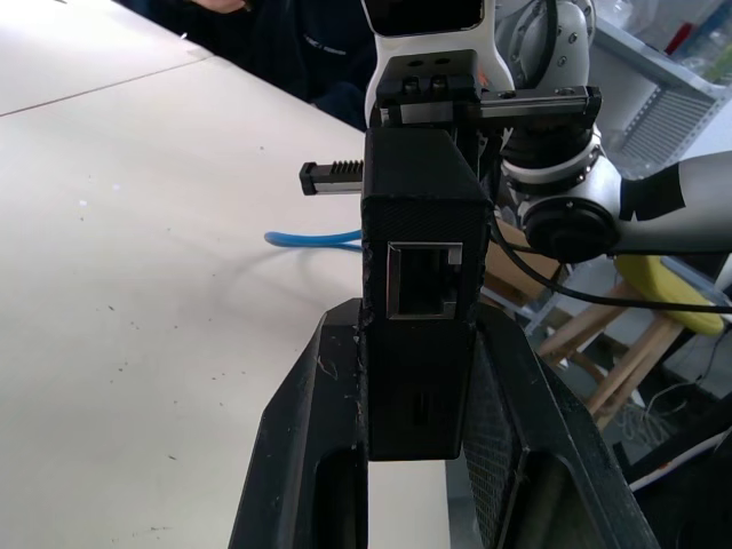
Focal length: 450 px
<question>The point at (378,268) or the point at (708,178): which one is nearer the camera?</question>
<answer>The point at (378,268)</answer>
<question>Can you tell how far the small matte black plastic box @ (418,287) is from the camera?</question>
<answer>7.9 cm</answer>
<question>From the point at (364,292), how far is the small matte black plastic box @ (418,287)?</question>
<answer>1.0 cm</answer>
